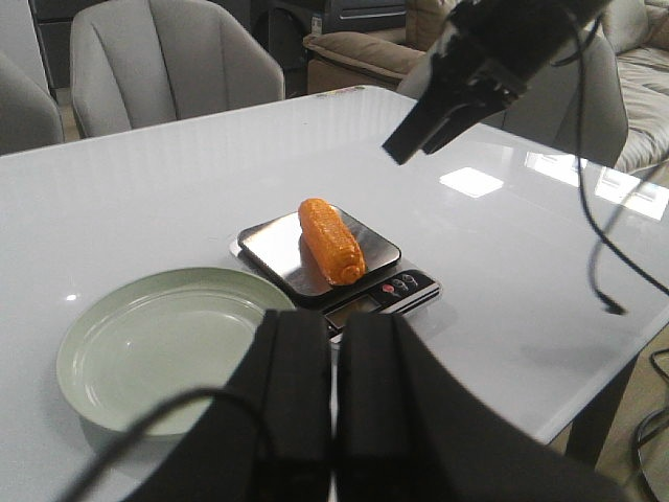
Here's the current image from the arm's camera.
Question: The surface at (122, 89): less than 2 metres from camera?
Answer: yep

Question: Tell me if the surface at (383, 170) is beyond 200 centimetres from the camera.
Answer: nope

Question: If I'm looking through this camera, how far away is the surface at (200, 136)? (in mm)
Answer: 899 millimetres

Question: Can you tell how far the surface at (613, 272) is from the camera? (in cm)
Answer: 60.2 centimetres

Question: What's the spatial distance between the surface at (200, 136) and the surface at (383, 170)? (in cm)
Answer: 33.2 centimetres

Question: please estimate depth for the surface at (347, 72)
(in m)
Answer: 1.907 metres

